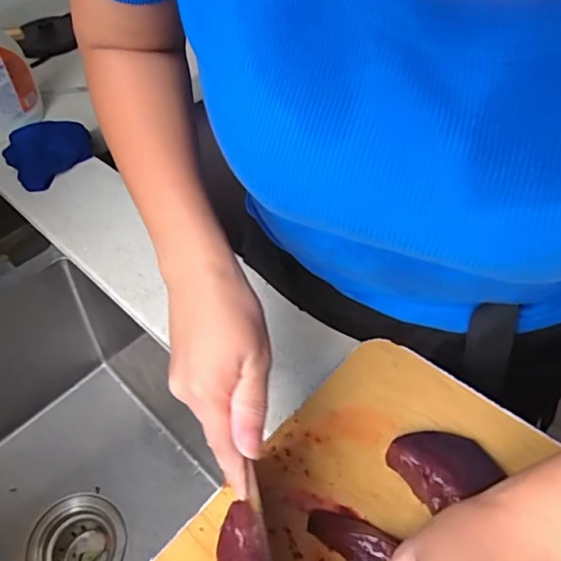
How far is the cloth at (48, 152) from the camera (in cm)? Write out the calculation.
Edge pixels: (18, 180), (88, 131)
True span ≈ 10.9 cm
Span in pixels = √((88 - 18)² + (180 - 131)²) = 85 px
Focal length ≈ 520 px
Depth = focal length · true span / span in pixels = 520 · 10.9 / 85 = 66.7 cm
